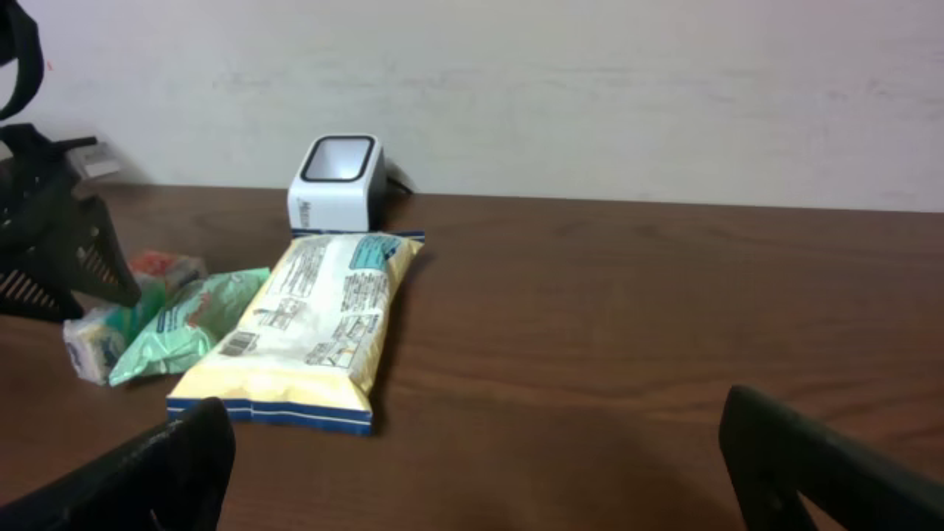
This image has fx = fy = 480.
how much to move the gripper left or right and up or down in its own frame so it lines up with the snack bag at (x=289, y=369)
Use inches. To line the gripper up with the snack bag at (x=289, y=369) in its own frame, it should move 4.4 in to the left and 4.4 in down.
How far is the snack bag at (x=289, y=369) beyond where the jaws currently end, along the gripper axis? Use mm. About 170 mm.
